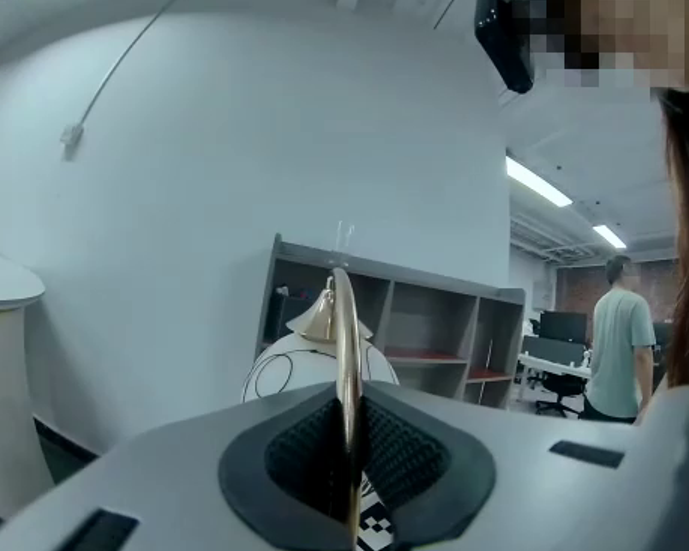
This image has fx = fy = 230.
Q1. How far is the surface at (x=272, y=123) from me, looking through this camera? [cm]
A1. Around 67.7 cm.

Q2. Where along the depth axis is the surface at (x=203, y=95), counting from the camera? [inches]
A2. Maybe 24.7 in.

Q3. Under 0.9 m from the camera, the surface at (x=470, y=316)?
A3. Yes.

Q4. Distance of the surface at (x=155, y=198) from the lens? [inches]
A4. The surface at (x=155, y=198) sits about 23.3 in away.

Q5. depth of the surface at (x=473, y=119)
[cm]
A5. I'd say 88.0 cm.

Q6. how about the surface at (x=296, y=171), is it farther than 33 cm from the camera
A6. Yes.

